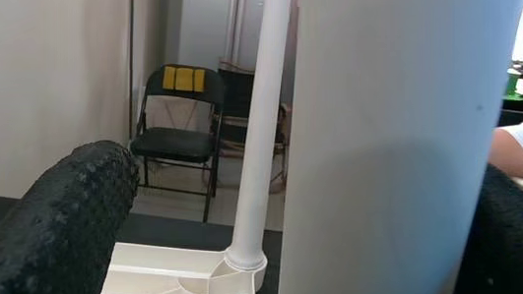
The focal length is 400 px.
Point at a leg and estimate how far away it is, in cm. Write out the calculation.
Pixel: (392, 127)
Endpoints: (294, 108), (495, 123)
Span in the image = sqrt((495 - 294)^2 + (123 - 108)^2) = 202 px
Physical span ≈ 3.2 cm
Depth = focal length * physical span / span in the image = 400 * 3.2 / 202 = 6.3 cm
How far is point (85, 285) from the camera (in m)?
0.068
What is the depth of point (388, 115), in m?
0.060
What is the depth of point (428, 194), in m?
0.062
